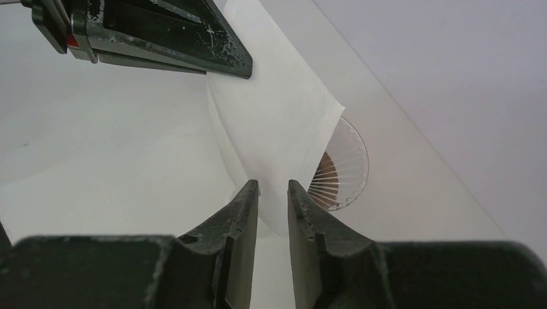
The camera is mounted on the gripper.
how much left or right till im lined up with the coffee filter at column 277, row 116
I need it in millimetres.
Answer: 3 mm right
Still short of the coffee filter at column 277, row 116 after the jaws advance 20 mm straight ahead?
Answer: Yep
